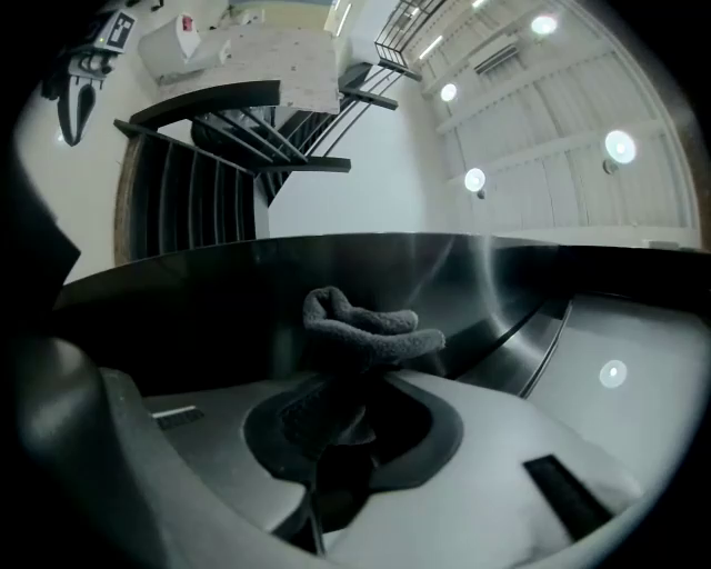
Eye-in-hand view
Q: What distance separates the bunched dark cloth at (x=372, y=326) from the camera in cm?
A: 10
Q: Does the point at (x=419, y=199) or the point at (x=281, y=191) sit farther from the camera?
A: point at (x=419, y=199)
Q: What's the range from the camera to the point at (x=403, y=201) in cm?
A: 354
